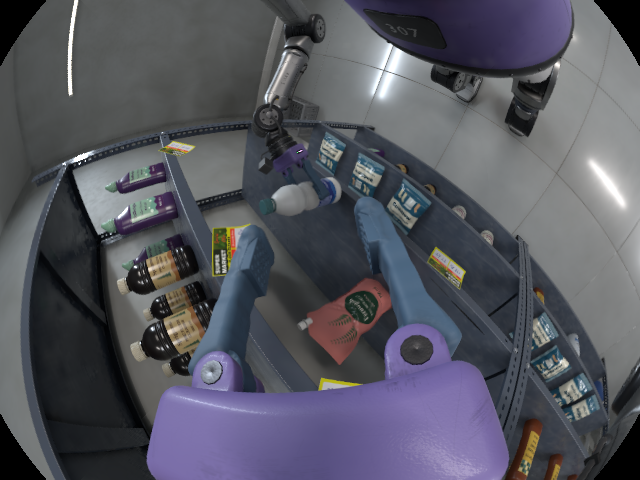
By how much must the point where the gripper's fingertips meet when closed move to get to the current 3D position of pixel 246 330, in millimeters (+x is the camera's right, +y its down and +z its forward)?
(-28, 46, -46)

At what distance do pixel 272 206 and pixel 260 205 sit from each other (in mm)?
28

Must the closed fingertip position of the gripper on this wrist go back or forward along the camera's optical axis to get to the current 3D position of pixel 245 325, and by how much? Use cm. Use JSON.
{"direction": "back", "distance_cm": 4.5}

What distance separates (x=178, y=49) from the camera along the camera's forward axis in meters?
1.110

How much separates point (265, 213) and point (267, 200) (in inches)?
1.05

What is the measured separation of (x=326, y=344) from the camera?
0.418 m

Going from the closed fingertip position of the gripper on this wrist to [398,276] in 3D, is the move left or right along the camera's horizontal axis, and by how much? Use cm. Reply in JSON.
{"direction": "right", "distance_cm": 3.4}

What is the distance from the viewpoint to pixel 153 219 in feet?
1.434

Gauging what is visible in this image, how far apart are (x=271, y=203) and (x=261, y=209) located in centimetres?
2.7

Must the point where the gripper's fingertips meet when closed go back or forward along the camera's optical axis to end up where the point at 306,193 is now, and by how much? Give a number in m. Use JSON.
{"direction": "forward", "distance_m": 0.339}

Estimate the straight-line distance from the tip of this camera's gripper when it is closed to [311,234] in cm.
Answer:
59.8

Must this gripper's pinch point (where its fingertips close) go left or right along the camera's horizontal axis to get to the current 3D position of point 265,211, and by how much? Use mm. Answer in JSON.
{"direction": "left", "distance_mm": 105}

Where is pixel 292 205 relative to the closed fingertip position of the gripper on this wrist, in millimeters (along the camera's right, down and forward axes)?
(-52, -67, 313)

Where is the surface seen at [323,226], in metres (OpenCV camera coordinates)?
(0.011, -0.042, 0.674)

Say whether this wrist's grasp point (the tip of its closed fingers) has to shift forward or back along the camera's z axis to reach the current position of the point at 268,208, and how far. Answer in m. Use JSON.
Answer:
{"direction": "forward", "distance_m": 0.292}

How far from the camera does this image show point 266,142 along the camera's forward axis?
17.53 inches

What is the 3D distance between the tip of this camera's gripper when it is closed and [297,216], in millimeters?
633

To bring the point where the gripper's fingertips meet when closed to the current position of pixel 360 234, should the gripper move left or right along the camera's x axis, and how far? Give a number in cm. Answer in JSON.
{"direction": "right", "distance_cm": 2.9}

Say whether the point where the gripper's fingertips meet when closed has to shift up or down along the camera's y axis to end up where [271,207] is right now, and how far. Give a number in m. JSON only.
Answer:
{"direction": "up", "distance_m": 0.061}

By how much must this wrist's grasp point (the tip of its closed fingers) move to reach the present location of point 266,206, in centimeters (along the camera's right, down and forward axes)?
(-10.1, -6.2, 28.8)
